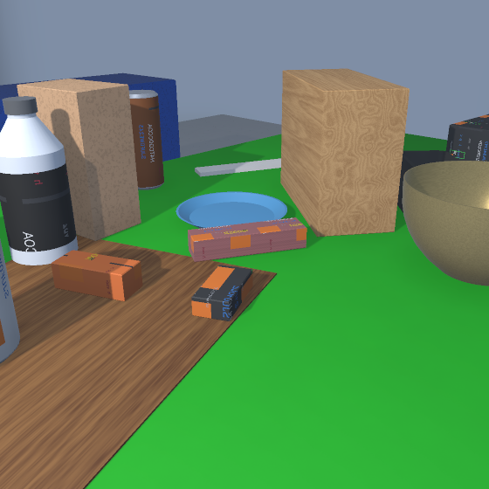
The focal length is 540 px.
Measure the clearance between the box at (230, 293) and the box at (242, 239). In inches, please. 2 in
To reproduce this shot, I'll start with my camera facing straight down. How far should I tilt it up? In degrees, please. 67°
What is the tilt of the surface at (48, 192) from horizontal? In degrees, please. 90°
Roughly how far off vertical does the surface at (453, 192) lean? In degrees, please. 13°
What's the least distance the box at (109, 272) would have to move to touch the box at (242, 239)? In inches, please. 3 in
